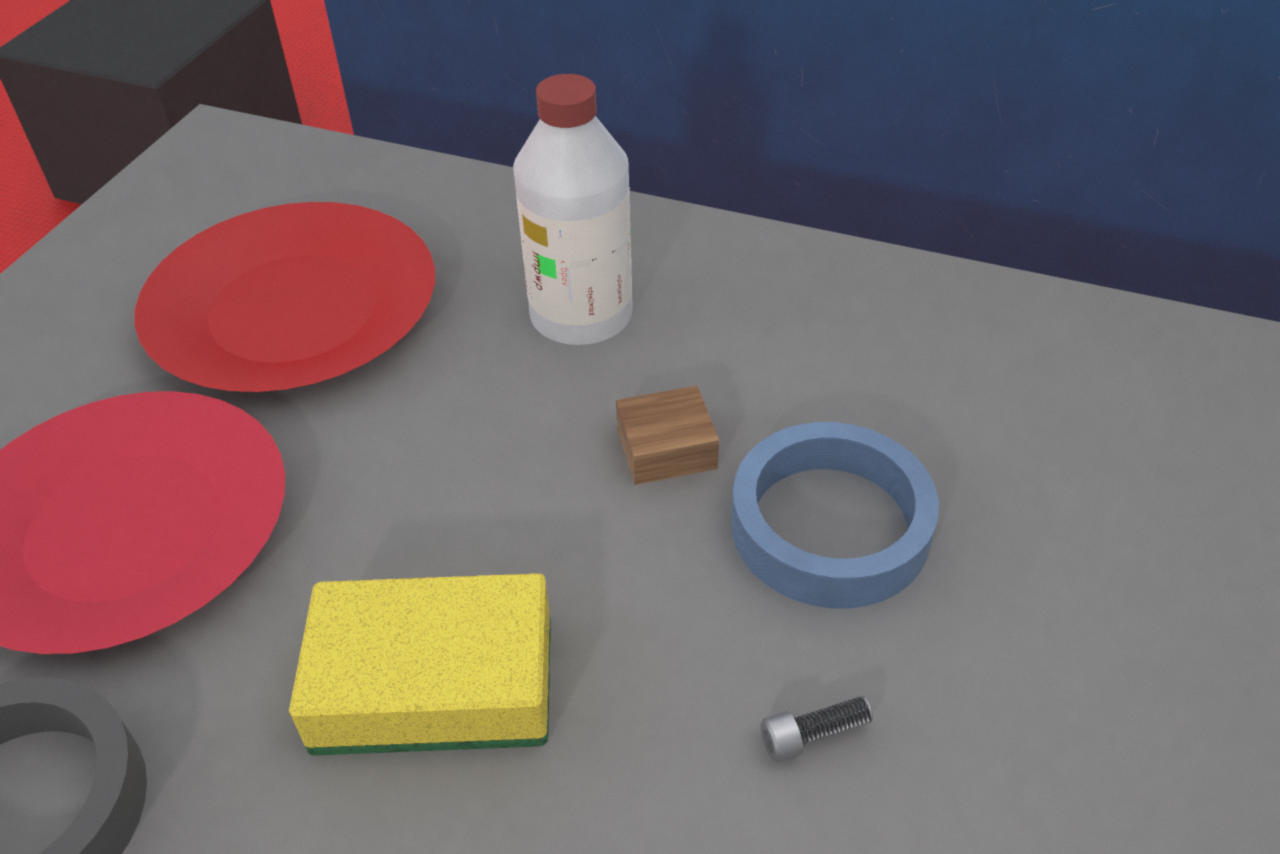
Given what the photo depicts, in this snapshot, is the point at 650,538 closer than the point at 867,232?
Yes

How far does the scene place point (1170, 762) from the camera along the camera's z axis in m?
0.49

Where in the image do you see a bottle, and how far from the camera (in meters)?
[574,217], 0.606 meters

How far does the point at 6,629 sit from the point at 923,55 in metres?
0.69

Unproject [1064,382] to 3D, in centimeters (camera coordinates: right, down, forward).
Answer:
(23.4, -2.5, 64.3)

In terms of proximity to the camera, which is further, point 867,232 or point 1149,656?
point 867,232

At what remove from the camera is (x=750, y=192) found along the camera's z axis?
0.98 metres

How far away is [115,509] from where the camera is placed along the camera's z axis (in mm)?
585

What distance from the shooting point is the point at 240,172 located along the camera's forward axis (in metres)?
0.80

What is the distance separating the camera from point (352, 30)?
1006 mm

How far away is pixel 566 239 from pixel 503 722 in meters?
0.26

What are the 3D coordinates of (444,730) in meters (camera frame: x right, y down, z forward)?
(-0.081, 0.126, 0.482)

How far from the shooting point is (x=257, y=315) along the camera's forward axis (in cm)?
68.7

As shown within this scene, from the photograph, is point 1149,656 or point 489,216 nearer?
point 1149,656

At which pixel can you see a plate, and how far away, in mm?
(284, 296), 699 mm

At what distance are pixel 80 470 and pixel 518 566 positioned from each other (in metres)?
0.24

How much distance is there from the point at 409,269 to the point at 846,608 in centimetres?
33.5

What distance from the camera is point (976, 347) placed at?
26.12 inches

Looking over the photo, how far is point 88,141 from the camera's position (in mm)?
1720
